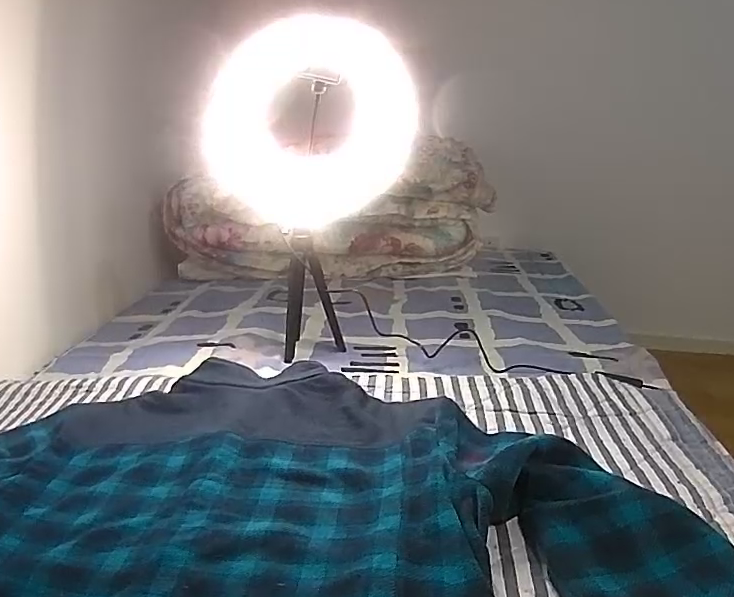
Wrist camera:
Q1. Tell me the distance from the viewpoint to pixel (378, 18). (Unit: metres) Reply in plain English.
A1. Measured from the camera, pixel (378, 18) is 1.630 metres away.

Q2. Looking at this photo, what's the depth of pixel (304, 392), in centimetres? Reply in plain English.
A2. Looking through the camera, pixel (304, 392) is about 68.2 centimetres away.

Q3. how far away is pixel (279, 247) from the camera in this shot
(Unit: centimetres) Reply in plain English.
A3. From where the picture was taken, pixel (279, 247) is about 133.9 centimetres away.

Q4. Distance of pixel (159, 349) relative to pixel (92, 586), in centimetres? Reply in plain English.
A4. A string stretched from pixel (92, 586) to pixel (159, 349) would measure 58.8 centimetres.

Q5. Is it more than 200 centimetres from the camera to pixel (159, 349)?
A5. No.

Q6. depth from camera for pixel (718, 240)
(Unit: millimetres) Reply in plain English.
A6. The estimated depth of pixel (718, 240) from the camera is 1727 millimetres.

